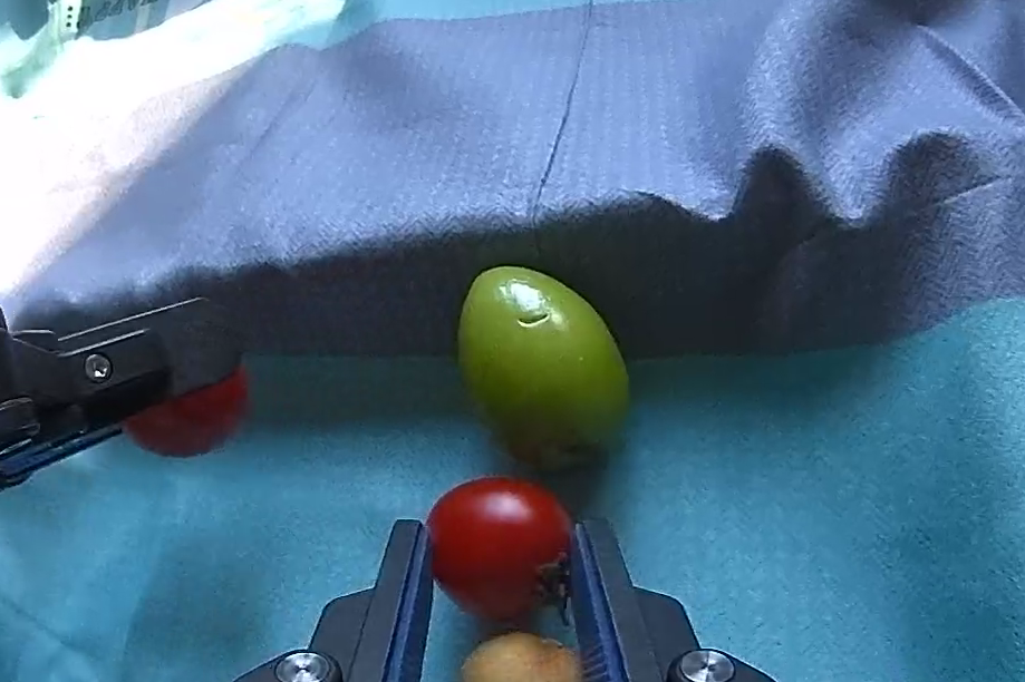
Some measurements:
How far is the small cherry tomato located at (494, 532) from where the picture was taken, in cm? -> 11.9 cm
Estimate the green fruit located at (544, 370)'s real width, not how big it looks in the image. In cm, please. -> 3.1 cm
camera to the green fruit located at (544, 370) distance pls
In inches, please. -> 5.3 in
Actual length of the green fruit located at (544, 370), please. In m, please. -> 0.044 m
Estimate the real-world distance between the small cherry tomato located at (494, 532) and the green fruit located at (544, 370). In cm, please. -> 3.4 cm
